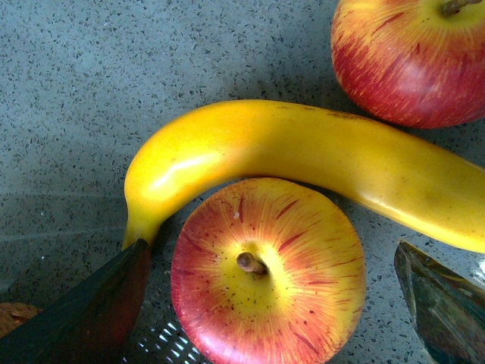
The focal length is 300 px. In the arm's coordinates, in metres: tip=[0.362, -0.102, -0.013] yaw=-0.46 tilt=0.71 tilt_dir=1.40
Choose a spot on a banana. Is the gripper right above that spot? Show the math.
Banana: at (392, 172)
Where the gripper would land: (268, 250)
Offset right in the image ≈ 0.044 m
Offset up in the image ≈ 0.030 m
Image right, in the arm's axes = (cos(yaw), sin(yaw)) = (cos(-0.46), sin(-0.46)) = (0.896, -0.444)
Image up, in the arm's axes = (-sin(yaw), cos(yaw)) = (0.444, 0.896)
Move = offset right × image right + offset up × image up = 0.044 × (0.896, -0.444) + 0.030 × (0.444, 0.896) = (0.053, 0.007) m
New position = tip + move = (0.362, -0.102) + (0.053, 0.007) = (0.415, -0.095) m
Length of the move = √(0.053² + 0.007²) = 0.053 m
Lined up (within 0.02 m)? 0.053 ≥ 0.02, so no
